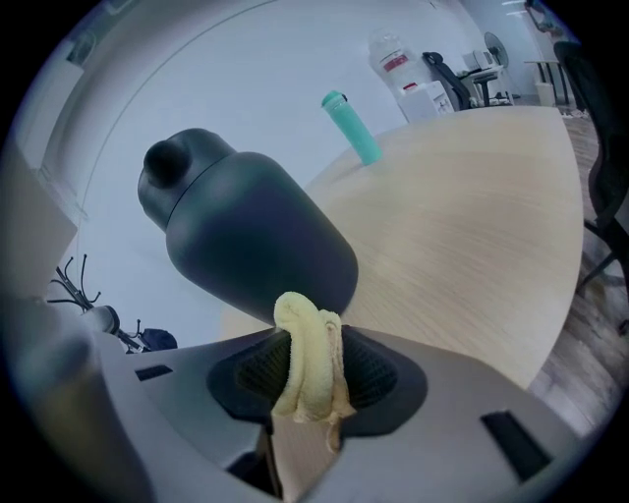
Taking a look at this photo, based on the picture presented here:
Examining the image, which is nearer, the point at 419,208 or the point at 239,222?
the point at 239,222

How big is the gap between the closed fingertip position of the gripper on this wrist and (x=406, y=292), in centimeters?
8.7

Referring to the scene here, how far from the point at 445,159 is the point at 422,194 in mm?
106

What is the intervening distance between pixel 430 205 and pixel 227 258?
0.22 metres

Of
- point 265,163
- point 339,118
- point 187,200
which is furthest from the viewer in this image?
point 339,118

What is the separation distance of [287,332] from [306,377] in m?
0.04

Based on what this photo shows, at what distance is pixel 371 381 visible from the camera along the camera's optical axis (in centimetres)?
6.6

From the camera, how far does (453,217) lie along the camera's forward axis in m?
0.12

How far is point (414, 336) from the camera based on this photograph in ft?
0.30

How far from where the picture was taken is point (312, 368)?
0.289 feet

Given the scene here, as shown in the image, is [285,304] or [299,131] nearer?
[285,304]

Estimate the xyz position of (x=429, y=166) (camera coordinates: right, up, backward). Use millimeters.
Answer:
(196, 149, -204)

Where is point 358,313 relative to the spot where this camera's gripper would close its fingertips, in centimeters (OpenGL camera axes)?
(4.6, -0.6, -2.9)

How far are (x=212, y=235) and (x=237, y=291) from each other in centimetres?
4.6

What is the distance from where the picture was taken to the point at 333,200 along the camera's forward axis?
0.40 m

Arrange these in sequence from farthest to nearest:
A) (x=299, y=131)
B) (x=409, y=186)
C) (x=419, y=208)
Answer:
(x=299, y=131), (x=409, y=186), (x=419, y=208)

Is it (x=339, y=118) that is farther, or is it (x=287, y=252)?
(x=339, y=118)

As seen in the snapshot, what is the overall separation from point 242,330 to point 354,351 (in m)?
0.33

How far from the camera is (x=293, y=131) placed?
0.75m

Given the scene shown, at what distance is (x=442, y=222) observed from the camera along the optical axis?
5.15 inches

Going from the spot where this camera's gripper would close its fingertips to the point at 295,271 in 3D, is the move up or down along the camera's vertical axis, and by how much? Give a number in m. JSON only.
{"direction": "up", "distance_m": 0.038}

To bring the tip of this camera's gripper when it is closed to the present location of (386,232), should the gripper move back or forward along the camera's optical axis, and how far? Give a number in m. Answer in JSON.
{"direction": "forward", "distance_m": 0.078}

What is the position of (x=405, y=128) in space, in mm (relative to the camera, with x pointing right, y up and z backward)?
(338, 475, -427)

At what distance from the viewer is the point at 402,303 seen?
114 mm

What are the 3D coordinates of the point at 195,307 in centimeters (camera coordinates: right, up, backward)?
(-102.4, -46.2, -101.1)

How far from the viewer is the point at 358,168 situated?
0.44 meters

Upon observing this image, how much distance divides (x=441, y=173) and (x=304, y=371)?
300 millimetres
